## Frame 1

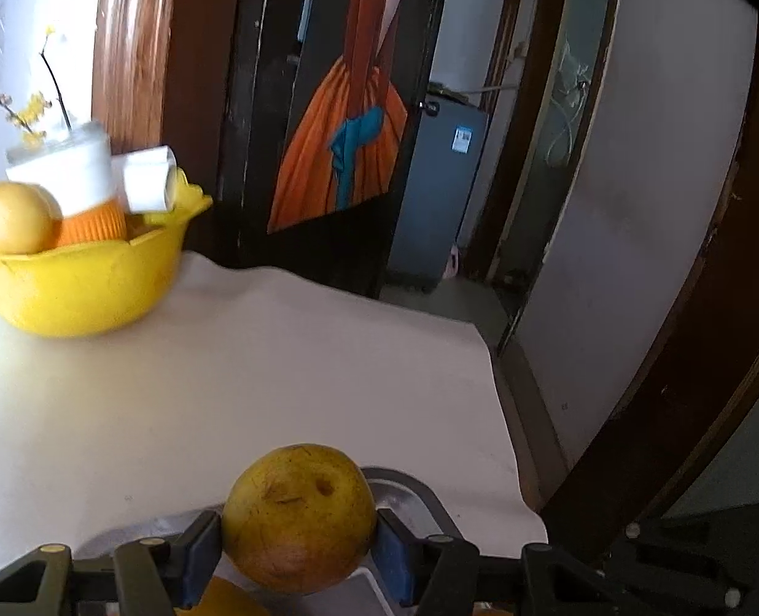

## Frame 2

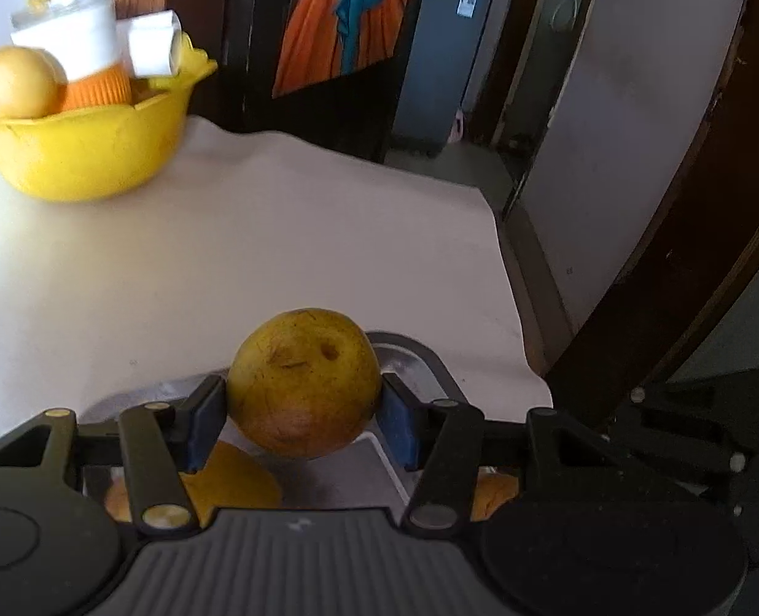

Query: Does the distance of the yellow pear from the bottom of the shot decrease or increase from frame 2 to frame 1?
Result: decrease
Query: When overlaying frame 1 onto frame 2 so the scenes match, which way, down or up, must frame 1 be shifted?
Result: up
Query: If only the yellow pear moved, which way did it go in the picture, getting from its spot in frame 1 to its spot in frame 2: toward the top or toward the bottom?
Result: toward the top
